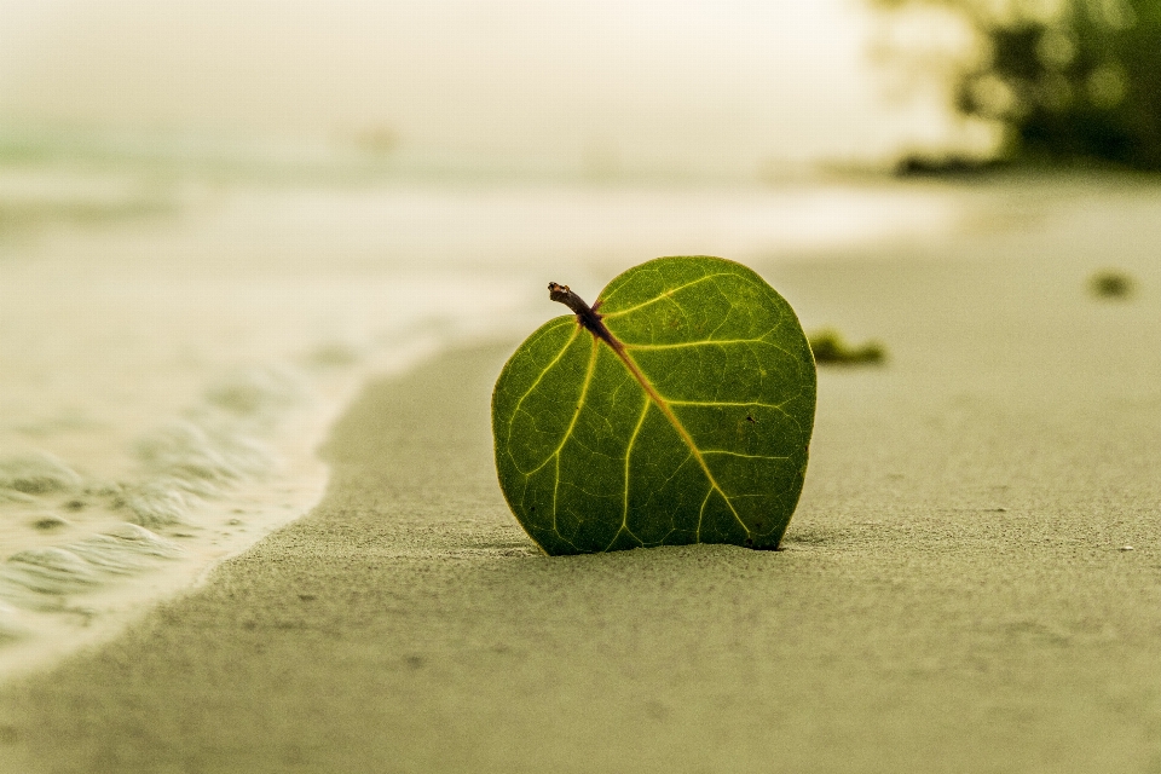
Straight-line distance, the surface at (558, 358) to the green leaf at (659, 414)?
approx. 5.2 centimetres
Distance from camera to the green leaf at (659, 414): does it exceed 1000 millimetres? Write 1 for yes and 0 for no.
0
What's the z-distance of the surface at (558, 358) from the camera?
approx. 75.0 centimetres
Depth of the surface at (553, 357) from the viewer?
approx. 75.0 centimetres
